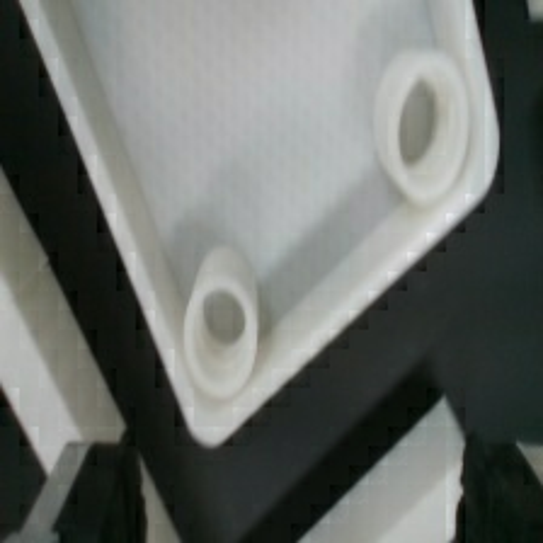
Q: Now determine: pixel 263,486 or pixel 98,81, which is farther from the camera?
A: pixel 263,486
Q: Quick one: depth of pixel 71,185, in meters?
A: 0.184
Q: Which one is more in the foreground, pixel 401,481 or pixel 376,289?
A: pixel 376,289
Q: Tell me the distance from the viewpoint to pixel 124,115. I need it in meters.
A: 0.179
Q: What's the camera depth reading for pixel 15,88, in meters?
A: 0.176
